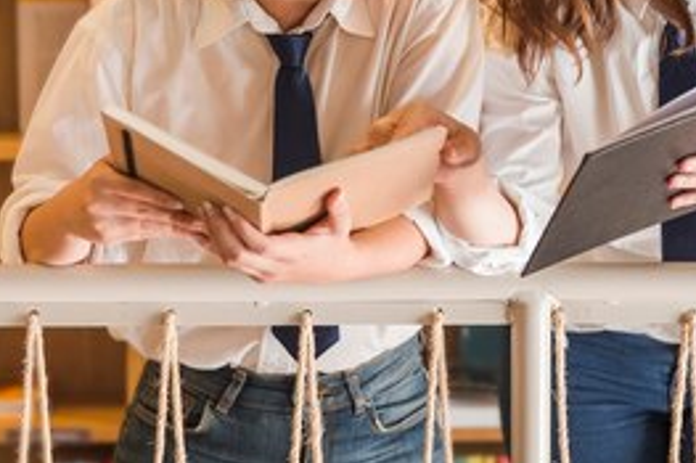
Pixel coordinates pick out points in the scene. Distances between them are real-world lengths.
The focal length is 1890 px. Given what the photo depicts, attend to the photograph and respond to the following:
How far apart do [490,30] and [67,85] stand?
0.42 meters

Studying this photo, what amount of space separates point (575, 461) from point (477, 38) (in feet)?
1.36

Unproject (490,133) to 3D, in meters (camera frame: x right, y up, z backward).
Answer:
(0.13, 0.09, -1.79)

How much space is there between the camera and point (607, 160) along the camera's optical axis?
1.33m

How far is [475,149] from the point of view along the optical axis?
62.7 inches

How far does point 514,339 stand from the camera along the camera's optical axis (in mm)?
1402

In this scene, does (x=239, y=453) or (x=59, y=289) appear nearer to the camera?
(x=59, y=289)

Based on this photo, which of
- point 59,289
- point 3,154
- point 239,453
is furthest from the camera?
point 3,154

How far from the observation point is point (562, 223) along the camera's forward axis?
4.46 ft

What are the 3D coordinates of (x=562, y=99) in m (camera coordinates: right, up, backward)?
(0.21, 0.13, -1.84)

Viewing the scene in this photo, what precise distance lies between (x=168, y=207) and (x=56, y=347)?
1.57m

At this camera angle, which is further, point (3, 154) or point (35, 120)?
point (3, 154)

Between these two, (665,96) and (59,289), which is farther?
(665,96)

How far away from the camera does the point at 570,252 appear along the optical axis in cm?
139

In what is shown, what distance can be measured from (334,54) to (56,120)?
0.26 m

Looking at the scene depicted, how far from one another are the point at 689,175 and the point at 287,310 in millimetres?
323

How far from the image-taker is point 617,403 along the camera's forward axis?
5.99 feet

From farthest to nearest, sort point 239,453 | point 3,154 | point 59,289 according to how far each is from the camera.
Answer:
point 3,154, point 239,453, point 59,289

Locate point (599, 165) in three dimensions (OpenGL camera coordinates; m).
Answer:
(0.18, 0.05, -1.33)

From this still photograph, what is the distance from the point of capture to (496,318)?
1398 mm

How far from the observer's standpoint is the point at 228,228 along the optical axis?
1409 millimetres

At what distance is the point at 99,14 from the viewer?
5.82 ft

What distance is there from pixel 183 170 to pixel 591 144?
0.59 meters
